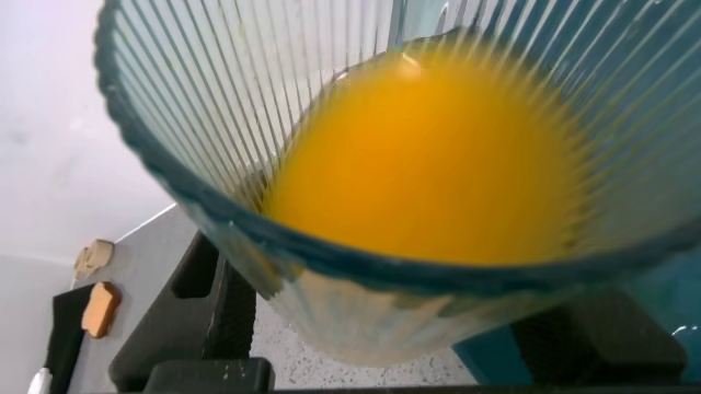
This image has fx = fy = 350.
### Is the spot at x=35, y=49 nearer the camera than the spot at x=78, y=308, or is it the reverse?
I'd say the spot at x=35, y=49.

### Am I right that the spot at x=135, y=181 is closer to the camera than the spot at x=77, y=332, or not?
Yes.

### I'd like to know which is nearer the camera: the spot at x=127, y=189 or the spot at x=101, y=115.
Pretty sure it's the spot at x=101, y=115.

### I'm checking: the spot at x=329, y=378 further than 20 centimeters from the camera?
Yes.

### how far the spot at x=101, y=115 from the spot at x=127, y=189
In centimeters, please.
That's roughly 20.1 centimeters.

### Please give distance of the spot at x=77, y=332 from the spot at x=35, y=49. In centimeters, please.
Looks like 61.8 centimeters.

